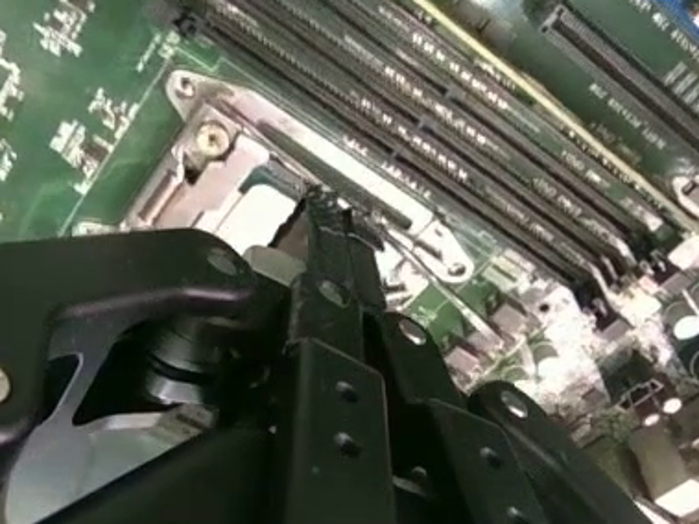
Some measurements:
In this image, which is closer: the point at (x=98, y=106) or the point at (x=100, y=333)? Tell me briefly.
It looks like the point at (x=100, y=333) is nearer.
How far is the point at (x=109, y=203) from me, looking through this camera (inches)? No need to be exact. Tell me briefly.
8 inches, roughly.
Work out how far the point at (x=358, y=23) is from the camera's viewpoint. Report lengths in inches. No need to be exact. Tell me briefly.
Close to 7 inches.
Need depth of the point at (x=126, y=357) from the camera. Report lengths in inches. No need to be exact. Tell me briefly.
4 inches, roughly.
